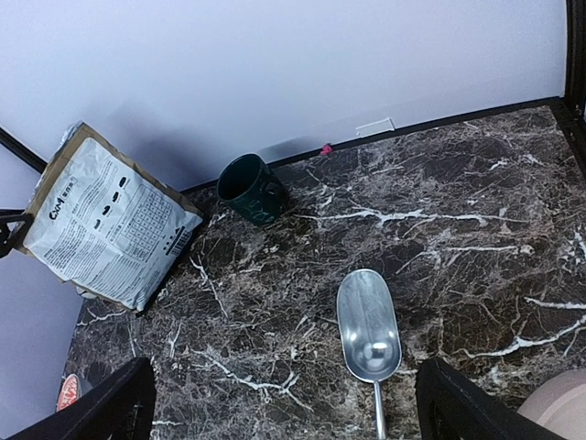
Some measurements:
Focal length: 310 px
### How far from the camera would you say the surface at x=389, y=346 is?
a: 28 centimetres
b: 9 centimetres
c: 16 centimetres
a

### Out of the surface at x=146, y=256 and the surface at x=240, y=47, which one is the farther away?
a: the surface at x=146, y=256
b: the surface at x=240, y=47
a

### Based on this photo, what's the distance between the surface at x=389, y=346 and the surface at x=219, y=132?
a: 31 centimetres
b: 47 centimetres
b

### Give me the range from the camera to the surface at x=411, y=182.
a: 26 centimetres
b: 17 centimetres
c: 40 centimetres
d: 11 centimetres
c

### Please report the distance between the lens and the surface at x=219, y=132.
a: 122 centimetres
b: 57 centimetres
b

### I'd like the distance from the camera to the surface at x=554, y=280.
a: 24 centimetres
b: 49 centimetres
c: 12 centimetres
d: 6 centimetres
a

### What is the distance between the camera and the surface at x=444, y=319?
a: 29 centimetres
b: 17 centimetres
a

